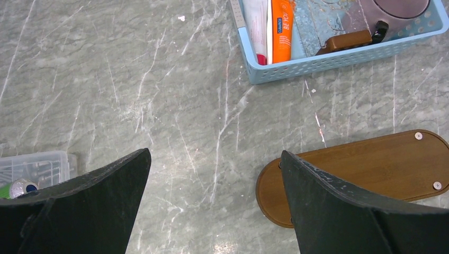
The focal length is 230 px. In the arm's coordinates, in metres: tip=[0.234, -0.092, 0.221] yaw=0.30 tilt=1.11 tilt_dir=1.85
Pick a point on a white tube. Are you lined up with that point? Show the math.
White tube: pixel (254, 26)
Where the gripper would land if lowered vertically: (212, 169)
Gap right in the image ≈ 0.064 m
Gap up in the image ≈ 0.229 m
Image right, in the arm's axes = (cos(yaw), sin(yaw)) = (cos(0.30), sin(0.30)) = (0.955, 0.296)
Image up, in the arm's axes = (-sin(yaw), cos(yaw)) = (-0.296, 0.955)
Move = gap right * image right + gap up * image up = 0.064 * (0.955, 0.296) + 0.229 * (-0.296, 0.955) = (-0.007, 0.238) m
Target = tip + move = (0.234, -0.092) + (-0.007, 0.238) = (0.227, 0.146) m
Distance to move = sqrt((-0.007)^2 + 0.238^2) = 0.238 m
Lined up (within 0.02 m)? 0.238 >= 0.02, so no
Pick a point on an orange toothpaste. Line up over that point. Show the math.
Orange toothpaste: pixel (286, 14)
Where the gripper would land if lowered vertically: (212, 169)
Gap right in the image ≈ 0.118 m
Gap up in the image ≈ 0.258 m
Image right, in the arm's axes = (cos(yaw), sin(yaw)) = (cos(0.30), sin(0.30)) = (0.955, 0.296)
Image up, in the arm's axes = (-sin(yaw), cos(yaw)) = (-0.296, 0.955)
Move = gap right * image right + gap up * image up = 0.118 * (0.955, 0.296) + 0.258 * (-0.296, 0.955) = (0.036, 0.281) m
Target = tip + move = (0.234, -0.092) + (0.036, 0.281) = (0.270, 0.189) m
Distance to move = sqrt(0.036^2 + 0.281^2) = 0.283 m
Already lined up (within 0.02 m)? 0.283 >= 0.02, so no
